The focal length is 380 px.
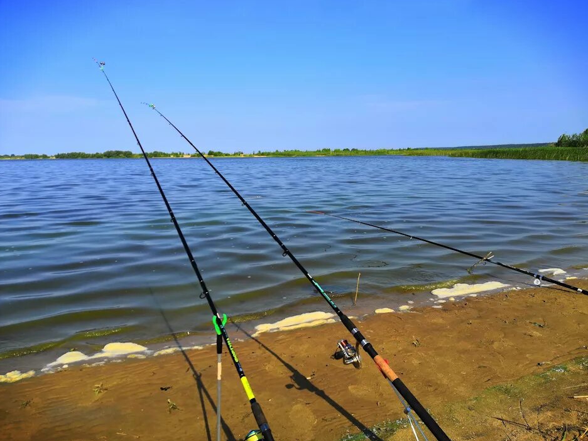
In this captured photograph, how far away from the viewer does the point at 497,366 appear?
4.04 meters

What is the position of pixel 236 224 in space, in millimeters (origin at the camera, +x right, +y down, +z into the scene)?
(-1846, 132, 12243)

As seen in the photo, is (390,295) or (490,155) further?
(490,155)

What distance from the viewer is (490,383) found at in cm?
371

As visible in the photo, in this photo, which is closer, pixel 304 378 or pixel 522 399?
pixel 522 399

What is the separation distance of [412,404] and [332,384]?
6.17ft

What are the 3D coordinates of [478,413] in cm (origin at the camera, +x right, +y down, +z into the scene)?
(158, 165, 324)

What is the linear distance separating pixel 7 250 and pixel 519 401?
1069cm

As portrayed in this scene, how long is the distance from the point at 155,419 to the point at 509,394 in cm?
324

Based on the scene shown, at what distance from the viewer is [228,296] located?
665 centimetres

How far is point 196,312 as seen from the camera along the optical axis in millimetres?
6040

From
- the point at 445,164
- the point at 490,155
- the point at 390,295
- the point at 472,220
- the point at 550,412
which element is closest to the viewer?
the point at 550,412

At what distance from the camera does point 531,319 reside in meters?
5.21

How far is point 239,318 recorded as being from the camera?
579 centimetres

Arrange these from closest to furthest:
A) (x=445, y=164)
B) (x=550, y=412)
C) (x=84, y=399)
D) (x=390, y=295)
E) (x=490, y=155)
(x=550, y=412) → (x=84, y=399) → (x=390, y=295) → (x=445, y=164) → (x=490, y=155)

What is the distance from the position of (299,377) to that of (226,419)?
35.8 inches

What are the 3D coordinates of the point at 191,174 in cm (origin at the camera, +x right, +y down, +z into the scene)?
(-943, -418, 3504)

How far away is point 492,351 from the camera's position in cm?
438

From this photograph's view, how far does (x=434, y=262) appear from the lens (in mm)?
8254

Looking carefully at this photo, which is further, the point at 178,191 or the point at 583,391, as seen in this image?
the point at 178,191

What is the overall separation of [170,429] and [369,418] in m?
1.74

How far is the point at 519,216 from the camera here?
43.0 feet

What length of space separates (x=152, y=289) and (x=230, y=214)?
23.7 ft
